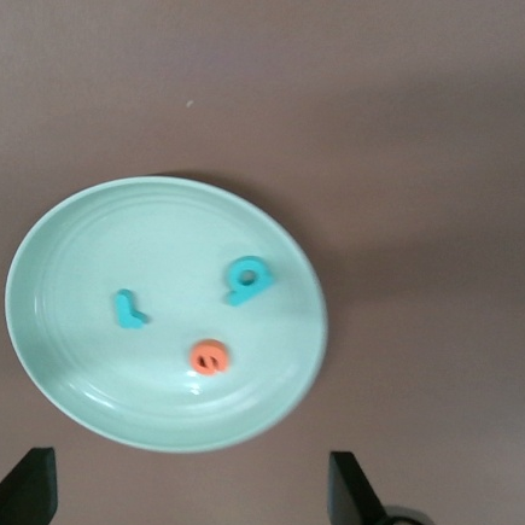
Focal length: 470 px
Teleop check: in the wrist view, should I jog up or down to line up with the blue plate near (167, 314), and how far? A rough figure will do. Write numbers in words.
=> up: three centimetres
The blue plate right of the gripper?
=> no
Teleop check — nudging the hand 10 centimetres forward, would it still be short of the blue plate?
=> yes
